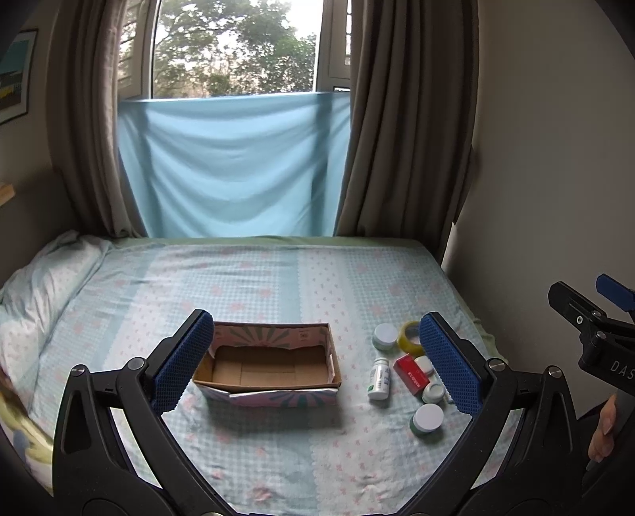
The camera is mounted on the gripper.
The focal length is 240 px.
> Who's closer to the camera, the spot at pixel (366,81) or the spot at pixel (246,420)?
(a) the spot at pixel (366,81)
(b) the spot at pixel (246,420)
(b)
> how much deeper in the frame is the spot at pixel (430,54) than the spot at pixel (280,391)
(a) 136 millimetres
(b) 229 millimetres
(b)
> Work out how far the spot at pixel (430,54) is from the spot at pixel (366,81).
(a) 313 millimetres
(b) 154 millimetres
(a)
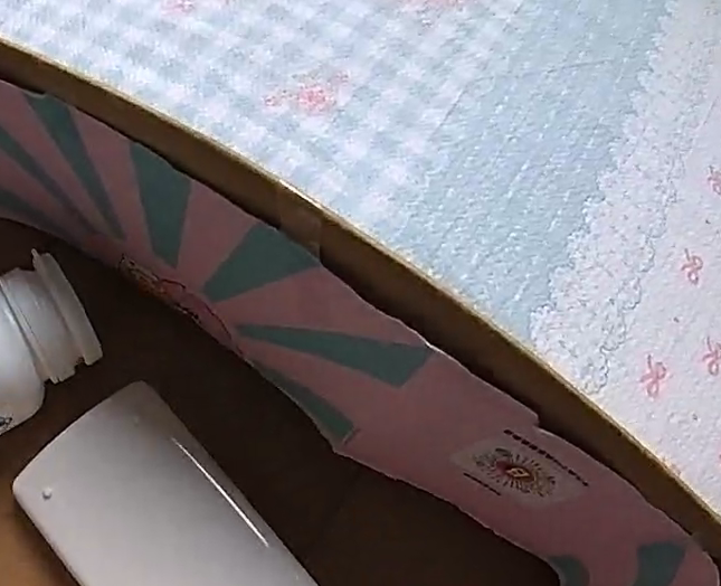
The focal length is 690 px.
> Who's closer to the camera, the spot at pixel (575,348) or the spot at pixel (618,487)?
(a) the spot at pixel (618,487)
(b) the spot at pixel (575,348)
(a)
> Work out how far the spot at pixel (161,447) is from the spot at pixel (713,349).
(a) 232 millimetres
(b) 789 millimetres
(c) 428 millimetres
(a)
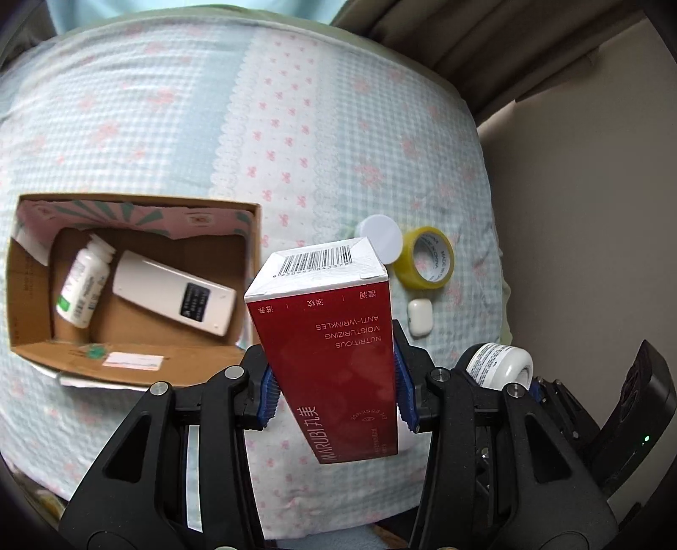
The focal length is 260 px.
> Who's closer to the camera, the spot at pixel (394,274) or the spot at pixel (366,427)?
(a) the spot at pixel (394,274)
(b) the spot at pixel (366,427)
(b)
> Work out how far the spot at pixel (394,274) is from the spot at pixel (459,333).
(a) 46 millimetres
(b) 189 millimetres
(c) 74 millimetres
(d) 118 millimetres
(b)
